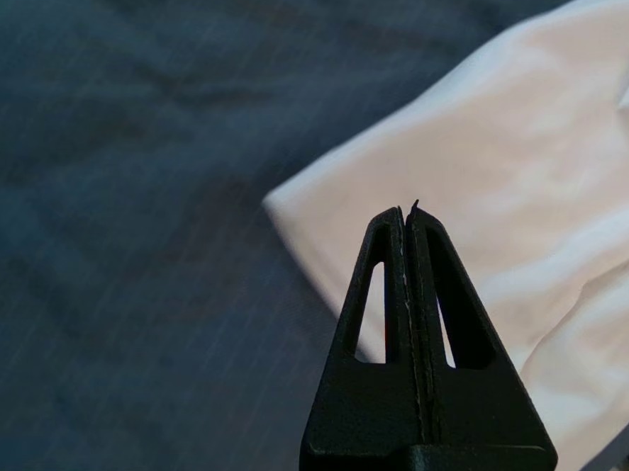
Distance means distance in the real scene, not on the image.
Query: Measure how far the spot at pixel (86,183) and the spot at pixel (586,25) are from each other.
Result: That's roughly 197 mm.
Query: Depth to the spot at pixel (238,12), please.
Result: Approximately 178 mm.
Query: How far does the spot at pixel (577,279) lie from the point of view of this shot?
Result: Maybe 174 mm.
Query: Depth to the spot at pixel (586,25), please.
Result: 175 mm from the camera.
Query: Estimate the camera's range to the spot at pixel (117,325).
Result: Maybe 159 mm.
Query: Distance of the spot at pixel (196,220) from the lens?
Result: Depth: 168 mm.
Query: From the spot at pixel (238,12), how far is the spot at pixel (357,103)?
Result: Around 56 mm.
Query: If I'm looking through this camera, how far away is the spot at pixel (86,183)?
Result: Maybe 161 mm.
